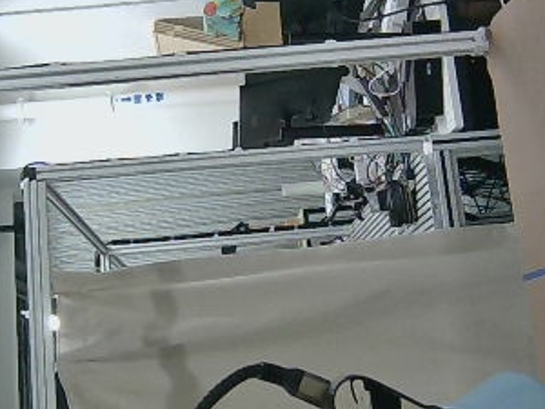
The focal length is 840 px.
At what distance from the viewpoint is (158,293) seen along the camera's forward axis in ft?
6.07

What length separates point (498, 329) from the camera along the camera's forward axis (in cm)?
185.1

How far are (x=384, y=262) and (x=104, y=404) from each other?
69.0cm

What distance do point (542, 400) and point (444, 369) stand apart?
4.751 feet

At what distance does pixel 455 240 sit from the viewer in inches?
74.07

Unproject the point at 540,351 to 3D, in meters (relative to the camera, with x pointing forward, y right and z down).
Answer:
(1.266, 0.395, 0.218)

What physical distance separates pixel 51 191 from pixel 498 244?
42.13 inches

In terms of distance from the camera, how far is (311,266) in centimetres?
186.4

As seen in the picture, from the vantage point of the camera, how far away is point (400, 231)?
222.8 centimetres

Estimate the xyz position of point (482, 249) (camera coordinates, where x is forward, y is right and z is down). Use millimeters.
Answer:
(1881, 461, 100)

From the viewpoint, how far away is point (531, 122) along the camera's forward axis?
122.3cm

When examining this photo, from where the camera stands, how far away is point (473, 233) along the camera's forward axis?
74.30 inches

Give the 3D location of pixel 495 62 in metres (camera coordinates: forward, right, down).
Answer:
(1.357, 0.351, -0.224)

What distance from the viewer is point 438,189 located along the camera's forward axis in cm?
195.7

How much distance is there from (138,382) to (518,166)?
96.4 cm

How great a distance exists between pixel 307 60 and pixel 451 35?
232 millimetres

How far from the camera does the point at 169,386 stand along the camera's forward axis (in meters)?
1.82
